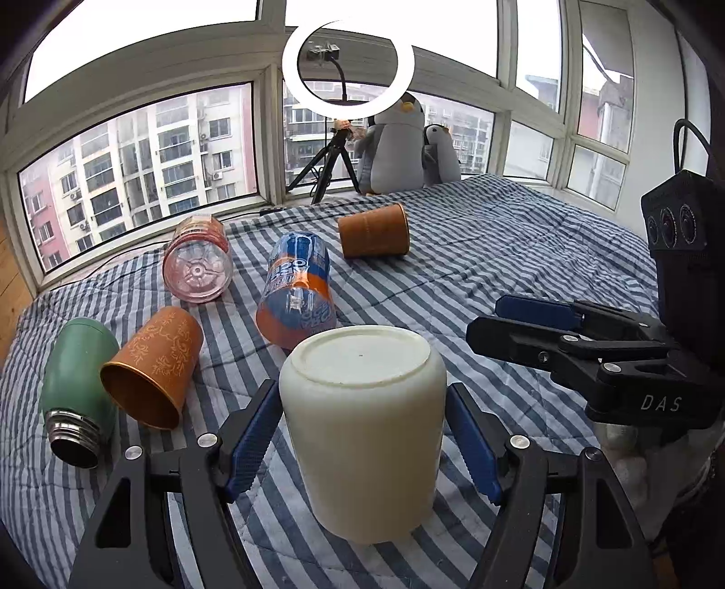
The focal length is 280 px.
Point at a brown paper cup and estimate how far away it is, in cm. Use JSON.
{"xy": [374, 231], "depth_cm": 33.8}
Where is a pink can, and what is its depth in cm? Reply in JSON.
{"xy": [197, 267], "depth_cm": 26.5}
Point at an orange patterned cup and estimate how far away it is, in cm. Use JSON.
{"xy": [152, 367], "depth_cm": 14.1}
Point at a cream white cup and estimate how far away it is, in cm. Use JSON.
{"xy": [363, 431], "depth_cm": 9.2}
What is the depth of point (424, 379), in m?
0.100
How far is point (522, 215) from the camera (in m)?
0.572
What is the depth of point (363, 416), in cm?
9.2
